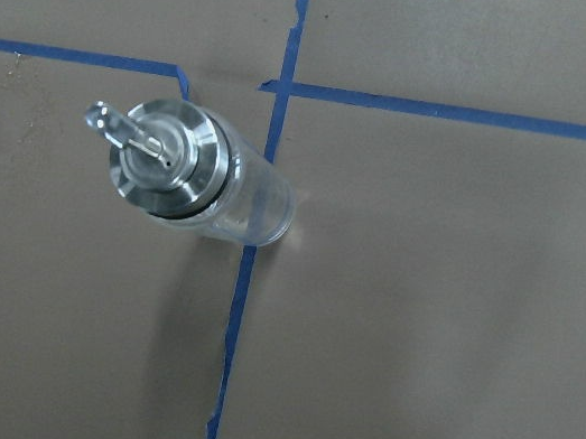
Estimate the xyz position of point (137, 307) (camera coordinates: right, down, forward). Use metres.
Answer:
(-0.119, 0.067, 0.397)

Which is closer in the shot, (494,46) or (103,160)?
(494,46)

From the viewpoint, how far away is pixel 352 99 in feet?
1.261

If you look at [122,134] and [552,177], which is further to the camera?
[552,177]

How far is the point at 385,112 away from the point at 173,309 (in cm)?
21.6

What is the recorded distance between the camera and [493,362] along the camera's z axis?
35.4 centimetres

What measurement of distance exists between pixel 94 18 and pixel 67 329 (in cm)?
24.9

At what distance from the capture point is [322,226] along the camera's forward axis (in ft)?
1.247

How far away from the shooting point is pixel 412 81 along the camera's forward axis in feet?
1.242

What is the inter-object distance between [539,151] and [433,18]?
123 mm

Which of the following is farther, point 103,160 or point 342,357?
point 103,160

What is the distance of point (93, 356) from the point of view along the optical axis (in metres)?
0.400

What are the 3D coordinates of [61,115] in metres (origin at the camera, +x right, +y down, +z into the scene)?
(-0.185, -0.083, 0.420)

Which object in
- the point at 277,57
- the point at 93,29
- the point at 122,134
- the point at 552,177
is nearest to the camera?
the point at 122,134

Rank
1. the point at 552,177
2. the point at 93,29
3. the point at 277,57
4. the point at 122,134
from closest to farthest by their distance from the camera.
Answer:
the point at 122,134
the point at 552,177
the point at 277,57
the point at 93,29

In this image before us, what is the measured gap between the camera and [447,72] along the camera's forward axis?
375 millimetres

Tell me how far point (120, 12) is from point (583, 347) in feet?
1.395

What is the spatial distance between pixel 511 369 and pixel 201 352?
0.729 ft

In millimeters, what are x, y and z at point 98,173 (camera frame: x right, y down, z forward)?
(-153, -36, 411)

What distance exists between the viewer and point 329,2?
39.3 centimetres

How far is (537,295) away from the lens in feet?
1.159

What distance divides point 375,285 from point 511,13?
0.217 meters

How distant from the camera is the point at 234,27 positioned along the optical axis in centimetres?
40.3
